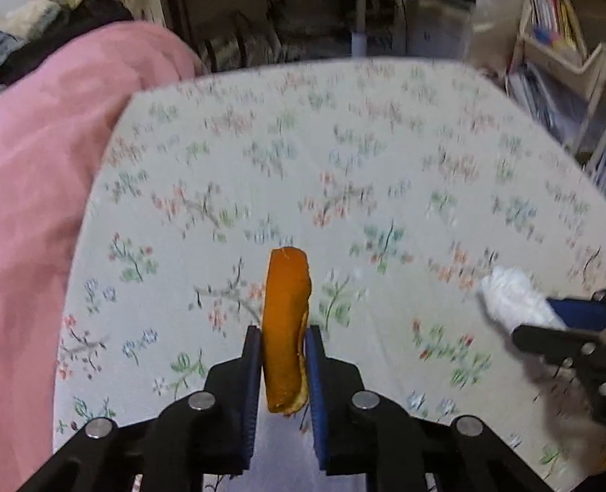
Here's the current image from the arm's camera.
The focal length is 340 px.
[INFO] Euclidean distance the spot at (81, 438) to the spot at (29, 102) (centimeters): 43.8
[INFO] estimated depth of the spot at (146, 276) (centimeters): 20.1
[INFO] deeper object, the spot at (116, 408) vs the spot at (186, 144): spot at (186, 144)
[INFO] direct distance the spot at (171, 303)–the spot at (116, 408) (centimeters): 7.2
